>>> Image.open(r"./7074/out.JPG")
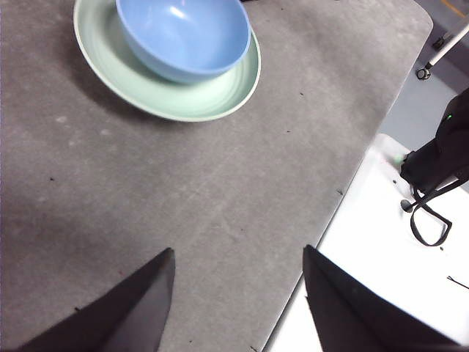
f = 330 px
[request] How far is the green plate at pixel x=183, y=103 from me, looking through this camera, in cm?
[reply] I'd say 40.3 cm.
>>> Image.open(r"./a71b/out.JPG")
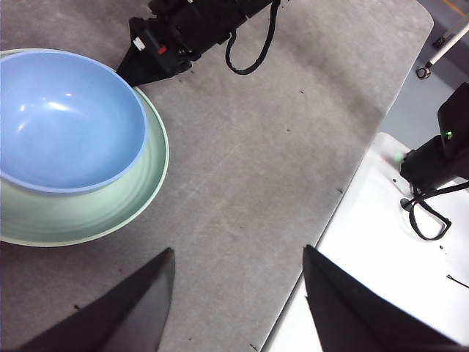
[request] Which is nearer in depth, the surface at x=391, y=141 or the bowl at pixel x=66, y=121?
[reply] The bowl at pixel x=66, y=121 is in front.
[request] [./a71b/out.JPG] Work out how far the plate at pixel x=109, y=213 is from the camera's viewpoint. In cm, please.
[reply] Its depth is about 29.0 cm.
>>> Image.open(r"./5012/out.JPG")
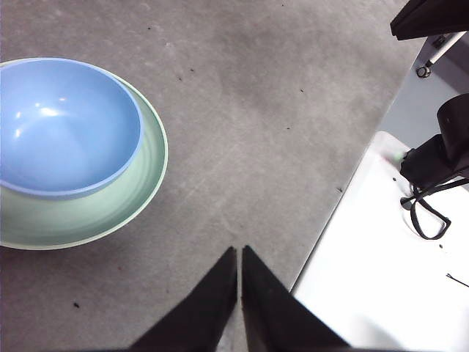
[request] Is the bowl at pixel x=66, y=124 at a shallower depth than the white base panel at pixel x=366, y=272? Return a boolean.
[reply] true
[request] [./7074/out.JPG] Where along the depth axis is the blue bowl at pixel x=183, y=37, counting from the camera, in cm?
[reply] About 42.4 cm from the camera.
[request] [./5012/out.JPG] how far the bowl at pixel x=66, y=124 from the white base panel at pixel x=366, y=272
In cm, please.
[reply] I get 35.4 cm.
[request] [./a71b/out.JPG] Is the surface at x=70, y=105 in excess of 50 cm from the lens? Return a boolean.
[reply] false
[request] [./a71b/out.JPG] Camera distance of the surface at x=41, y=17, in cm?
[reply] It's 39.2 cm away.
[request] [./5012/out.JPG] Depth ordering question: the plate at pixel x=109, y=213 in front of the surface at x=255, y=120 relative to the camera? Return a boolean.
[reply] true
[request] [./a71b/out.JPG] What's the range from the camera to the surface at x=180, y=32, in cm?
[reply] The depth is 31.6 cm.
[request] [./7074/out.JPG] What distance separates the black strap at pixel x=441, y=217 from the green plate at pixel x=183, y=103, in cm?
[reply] 38.4 cm or so.
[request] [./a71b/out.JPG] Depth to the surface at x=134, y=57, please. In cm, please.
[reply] Maybe 33.6 cm.
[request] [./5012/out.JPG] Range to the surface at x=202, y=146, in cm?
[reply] 38.8 cm.
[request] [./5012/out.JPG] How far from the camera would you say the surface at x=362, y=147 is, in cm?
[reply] Looks like 48.5 cm.
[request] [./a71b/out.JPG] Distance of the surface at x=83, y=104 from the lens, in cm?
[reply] 31.1 cm, roughly.
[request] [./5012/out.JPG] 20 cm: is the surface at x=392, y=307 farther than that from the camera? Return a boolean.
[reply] true
